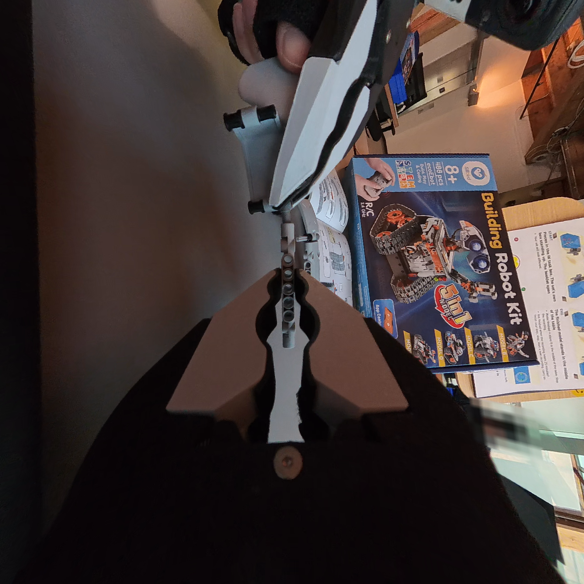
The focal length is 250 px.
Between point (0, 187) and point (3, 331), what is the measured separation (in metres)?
0.039

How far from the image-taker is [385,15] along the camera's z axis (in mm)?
124

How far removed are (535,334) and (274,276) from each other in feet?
1.739

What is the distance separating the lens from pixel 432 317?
0.329 m

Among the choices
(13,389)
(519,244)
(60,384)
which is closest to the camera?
(13,389)

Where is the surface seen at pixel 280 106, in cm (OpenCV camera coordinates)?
(-0.6, -9.3, 12.3)

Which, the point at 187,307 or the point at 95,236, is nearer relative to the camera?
the point at 95,236

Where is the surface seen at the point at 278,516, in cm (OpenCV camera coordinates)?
(-0.2, 3.9, 4.3)

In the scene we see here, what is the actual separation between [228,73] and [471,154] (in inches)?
15.22

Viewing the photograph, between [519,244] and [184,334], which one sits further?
[519,244]

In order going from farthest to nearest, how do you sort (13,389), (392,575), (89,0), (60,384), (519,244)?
(519,244) → (89,0) → (60,384) → (13,389) → (392,575)

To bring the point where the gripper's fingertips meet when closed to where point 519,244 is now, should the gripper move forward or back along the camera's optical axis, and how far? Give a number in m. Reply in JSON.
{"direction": "forward", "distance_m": 0.266}

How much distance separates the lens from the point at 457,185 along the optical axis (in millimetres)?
371

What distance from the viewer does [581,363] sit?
0.409 metres

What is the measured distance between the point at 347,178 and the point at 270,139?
11.79 inches

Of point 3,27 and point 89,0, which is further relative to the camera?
point 89,0

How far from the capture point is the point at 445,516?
0.043m

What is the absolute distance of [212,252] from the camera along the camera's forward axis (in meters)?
0.153

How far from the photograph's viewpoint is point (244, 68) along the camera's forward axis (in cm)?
21.3

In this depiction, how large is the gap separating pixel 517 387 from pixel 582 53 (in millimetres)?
5287

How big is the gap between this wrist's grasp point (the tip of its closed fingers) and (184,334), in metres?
0.070

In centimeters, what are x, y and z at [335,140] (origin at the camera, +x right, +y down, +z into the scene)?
(2.5, -8.7, 14.1)

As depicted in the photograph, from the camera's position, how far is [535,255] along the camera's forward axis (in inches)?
16.35

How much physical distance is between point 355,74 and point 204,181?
3.97 inches

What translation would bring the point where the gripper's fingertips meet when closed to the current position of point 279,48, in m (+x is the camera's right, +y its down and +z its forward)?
(-0.005, -0.104, -0.035)

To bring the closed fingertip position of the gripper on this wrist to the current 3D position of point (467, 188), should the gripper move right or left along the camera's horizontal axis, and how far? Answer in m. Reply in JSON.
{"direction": "right", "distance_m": 0.268}

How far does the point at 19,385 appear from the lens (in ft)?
0.215
